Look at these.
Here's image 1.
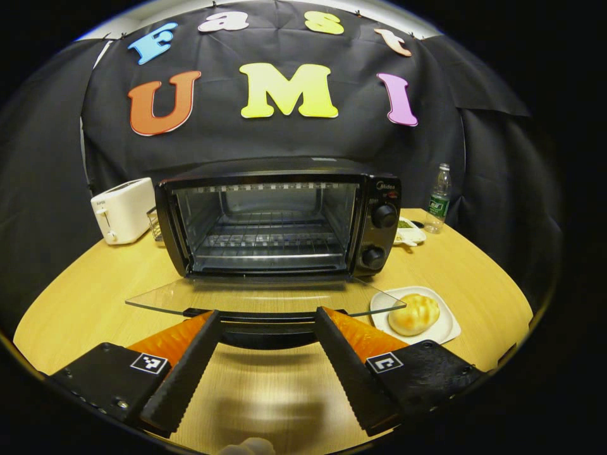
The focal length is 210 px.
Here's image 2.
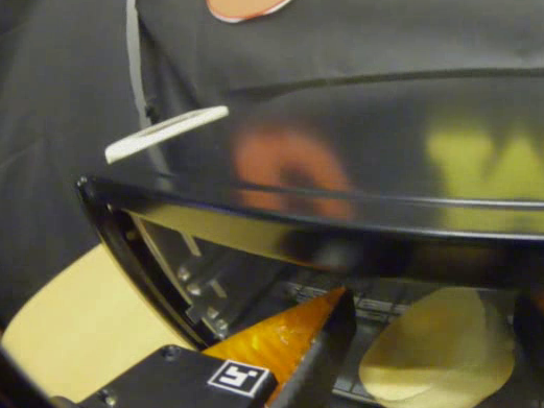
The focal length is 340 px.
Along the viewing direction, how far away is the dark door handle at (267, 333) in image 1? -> 0.129 m.
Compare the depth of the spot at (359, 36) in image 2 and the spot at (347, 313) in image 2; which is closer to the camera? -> The spot at (347, 313) in image 2.
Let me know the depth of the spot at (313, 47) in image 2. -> 0.530 m.
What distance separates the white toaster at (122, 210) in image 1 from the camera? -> 0.317 m.
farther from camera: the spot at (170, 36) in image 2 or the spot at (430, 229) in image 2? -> The spot at (170, 36) in image 2.
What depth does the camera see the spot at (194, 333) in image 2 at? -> 0.207 m.
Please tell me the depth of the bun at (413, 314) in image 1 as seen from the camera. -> 0.199 m.
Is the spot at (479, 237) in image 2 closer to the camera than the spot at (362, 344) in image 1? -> Yes.
